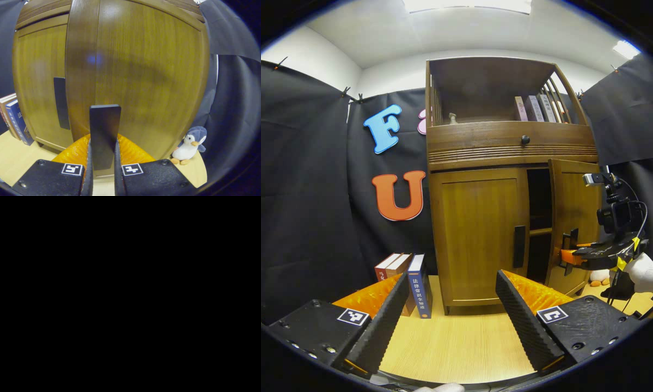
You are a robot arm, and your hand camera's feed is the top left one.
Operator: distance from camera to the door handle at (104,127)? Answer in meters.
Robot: 0.098 meters.
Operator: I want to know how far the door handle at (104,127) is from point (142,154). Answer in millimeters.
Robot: Somewhere around 46 millimeters.
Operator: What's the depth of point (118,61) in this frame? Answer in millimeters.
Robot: It's roughly 106 millimeters from the lens.
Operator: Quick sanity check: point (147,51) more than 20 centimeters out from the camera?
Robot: no
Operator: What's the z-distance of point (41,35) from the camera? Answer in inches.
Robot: 3.6 inches, roughly.
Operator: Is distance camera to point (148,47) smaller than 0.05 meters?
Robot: no
